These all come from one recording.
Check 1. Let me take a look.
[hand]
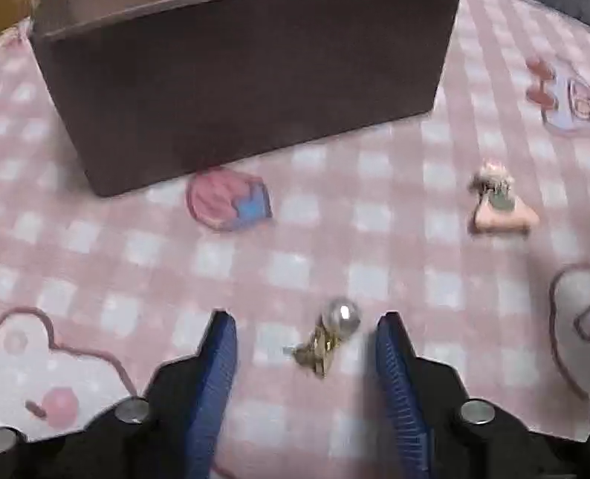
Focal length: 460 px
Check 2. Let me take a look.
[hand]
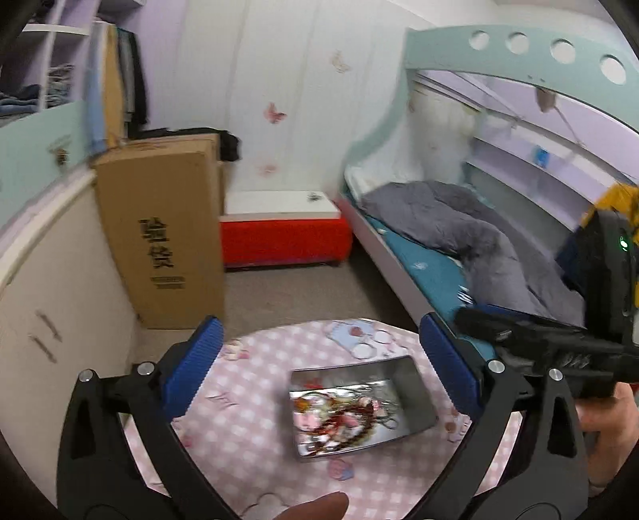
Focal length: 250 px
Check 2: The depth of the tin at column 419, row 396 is 221 mm.
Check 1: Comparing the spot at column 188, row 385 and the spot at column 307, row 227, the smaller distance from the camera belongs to the spot at column 188, row 385.
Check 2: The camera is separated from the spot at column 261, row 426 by 215 mm.
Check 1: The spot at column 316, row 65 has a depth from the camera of 141 mm.
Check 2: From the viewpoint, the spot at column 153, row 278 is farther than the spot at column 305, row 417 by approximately 585 mm.
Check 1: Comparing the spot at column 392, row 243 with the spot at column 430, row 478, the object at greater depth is the spot at column 392, row 243.
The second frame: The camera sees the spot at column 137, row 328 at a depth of 891 mm.
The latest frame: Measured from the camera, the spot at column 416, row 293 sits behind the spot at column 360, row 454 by 746 mm.
